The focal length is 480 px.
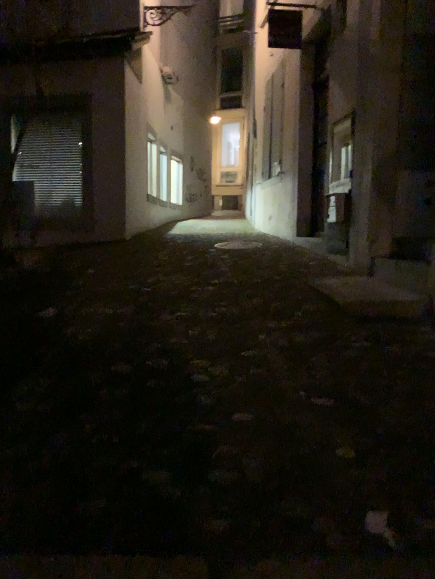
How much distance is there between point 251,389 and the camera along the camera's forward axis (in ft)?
7.84

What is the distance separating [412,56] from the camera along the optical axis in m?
4.34

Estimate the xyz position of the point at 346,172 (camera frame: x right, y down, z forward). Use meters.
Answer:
(1.34, -1.15, 4.94)

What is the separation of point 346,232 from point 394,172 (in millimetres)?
783

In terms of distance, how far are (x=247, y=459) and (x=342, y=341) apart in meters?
1.33

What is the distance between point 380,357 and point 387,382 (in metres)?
0.27

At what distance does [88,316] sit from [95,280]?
1124mm

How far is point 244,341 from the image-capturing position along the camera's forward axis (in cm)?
296

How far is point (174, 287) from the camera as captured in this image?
412cm

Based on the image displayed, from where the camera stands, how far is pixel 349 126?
15.8 ft

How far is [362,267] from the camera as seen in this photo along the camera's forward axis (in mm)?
4656

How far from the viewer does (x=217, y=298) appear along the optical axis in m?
3.81

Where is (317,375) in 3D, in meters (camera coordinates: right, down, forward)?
(0.54, 0.49, 2.56)

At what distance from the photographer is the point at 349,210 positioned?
4.92m

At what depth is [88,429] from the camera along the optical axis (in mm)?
2004

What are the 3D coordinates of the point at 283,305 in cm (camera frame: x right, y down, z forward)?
(51, 17, 365)
